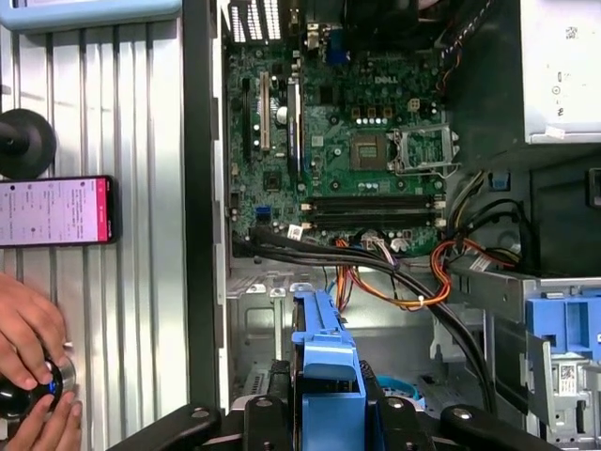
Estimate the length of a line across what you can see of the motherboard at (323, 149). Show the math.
True size ≈ 24.6 cm
Endpoints: (229, 148), (452, 152)
Size in pixels = sqrt((452 - 229)^2 + (152 - 148)^2) = 223 px
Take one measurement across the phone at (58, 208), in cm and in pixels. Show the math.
True size ≈ 7.7 cm
Endpoints: (57, 178), (60, 245)
Size in pixels = sqrt((60 - 57)^2 + (245 - 178)^2) = 67 px
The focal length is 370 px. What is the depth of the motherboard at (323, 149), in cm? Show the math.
Depth = focal length * true size / size in pixels = 370 * 24.6 / 223 = 40.8 cm
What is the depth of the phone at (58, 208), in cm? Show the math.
Depth = focal length * true size / size in pixels = 370 * 7.7 / 67 = 42.5 cm
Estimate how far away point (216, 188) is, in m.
0.27
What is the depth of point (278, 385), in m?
0.13
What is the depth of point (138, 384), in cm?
43.6
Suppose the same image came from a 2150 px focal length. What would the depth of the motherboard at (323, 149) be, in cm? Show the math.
Depth = focal length * true size / size in pixels = 2150 * 24.6 / 223 = 237.2 cm
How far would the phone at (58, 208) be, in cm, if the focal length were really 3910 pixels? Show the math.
Depth = focal length * true size / size in pixels = 3910 * 7.7 / 67 = 449.4 cm
